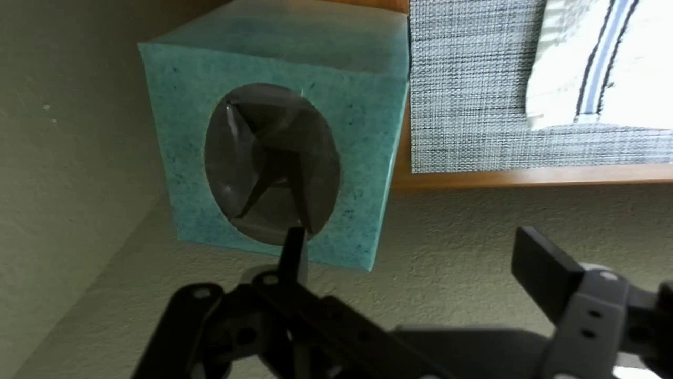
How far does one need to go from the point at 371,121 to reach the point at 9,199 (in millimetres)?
346

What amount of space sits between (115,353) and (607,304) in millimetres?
365

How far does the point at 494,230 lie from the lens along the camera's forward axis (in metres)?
0.371

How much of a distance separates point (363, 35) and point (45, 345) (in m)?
0.380

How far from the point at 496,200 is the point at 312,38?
29.1 cm

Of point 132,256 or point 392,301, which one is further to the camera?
point 132,256

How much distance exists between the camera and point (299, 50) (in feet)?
0.532

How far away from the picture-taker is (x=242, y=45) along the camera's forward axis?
0.524 feet

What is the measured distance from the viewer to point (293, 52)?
0.159 m

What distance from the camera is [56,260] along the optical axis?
36.6 centimetres

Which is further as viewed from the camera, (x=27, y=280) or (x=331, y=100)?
(x=27, y=280)

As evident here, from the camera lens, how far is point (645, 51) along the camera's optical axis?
0.244m

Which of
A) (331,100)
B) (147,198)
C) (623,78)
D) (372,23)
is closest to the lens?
(331,100)

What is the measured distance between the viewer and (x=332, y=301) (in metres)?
0.097

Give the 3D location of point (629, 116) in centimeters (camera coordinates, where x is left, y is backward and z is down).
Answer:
(-20.2, -26.9, -5.3)

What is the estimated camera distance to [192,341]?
88 mm

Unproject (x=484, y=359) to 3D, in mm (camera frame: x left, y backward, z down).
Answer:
(-32, -86, 37)

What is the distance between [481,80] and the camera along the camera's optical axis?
0.881ft

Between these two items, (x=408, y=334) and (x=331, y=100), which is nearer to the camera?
(x=408, y=334)

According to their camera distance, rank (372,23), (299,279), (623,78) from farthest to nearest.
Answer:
(623,78) → (372,23) → (299,279)

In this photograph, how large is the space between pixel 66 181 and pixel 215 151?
28.5cm

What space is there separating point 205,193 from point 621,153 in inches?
11.49

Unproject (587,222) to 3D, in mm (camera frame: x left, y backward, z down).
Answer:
(-234, -365, 29)
